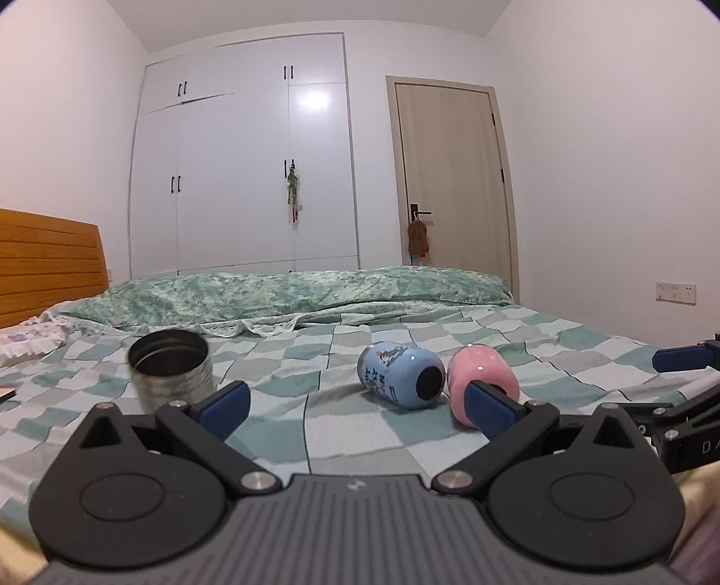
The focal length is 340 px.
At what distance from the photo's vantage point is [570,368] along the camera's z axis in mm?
464

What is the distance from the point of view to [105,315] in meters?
0.99

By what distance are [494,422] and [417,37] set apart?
3098 mm

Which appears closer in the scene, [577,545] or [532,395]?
[577,545]

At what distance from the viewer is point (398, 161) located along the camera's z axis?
225.4 centimetres

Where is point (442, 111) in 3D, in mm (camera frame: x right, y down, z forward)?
(638, -1449, 2253)

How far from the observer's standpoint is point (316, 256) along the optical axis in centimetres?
225.2

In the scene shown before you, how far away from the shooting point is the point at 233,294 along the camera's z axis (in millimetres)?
1163

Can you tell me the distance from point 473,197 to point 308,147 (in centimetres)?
125.4

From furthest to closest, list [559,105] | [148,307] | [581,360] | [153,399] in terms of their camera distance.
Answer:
1. [559,105]
2. [148,307]
3. [581,360]
4. [153,399]

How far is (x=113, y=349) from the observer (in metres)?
0.73

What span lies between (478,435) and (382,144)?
228.3 centimetres

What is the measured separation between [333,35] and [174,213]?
188.9 centimetres

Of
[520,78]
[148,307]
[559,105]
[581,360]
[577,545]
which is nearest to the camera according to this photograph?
[577,545]

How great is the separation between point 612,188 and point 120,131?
326.9 centimetres

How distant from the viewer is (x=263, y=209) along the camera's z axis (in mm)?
2186

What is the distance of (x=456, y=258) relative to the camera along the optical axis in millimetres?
2355

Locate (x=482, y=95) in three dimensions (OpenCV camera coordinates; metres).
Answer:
(1.009, -1.687, 2.271)

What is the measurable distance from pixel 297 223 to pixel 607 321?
2.06 m

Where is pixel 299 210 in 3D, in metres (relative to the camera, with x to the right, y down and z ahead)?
(-0.414, -0.607, 2.213)

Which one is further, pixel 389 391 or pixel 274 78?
pixel 274 78

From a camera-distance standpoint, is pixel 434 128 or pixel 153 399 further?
pixel 434 128

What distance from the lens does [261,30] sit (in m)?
2.03
